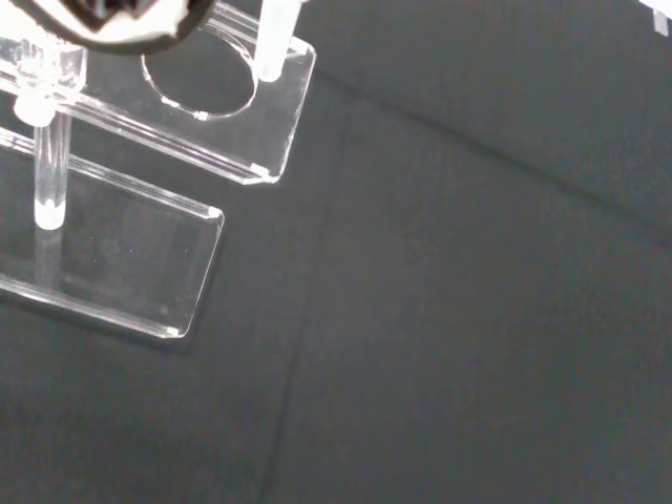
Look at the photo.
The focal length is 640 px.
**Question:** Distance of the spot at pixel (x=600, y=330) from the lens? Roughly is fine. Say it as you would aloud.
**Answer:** Five hundred forty-six millimetres

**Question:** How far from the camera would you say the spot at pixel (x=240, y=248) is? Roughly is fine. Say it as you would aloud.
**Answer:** Four hundred forty millimetres

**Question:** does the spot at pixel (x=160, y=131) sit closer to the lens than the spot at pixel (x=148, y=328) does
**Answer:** Yep

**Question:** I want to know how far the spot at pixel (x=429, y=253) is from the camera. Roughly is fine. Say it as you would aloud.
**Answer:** Five hundred six millimetres

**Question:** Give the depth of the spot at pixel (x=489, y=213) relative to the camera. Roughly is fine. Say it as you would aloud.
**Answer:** Five hundred fifty millimetres

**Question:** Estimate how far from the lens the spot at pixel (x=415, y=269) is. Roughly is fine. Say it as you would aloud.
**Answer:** Four hundred ninety-four millimetres

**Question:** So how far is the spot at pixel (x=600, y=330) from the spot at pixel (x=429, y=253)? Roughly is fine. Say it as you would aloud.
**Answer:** One hundred sixty-seven millimetres

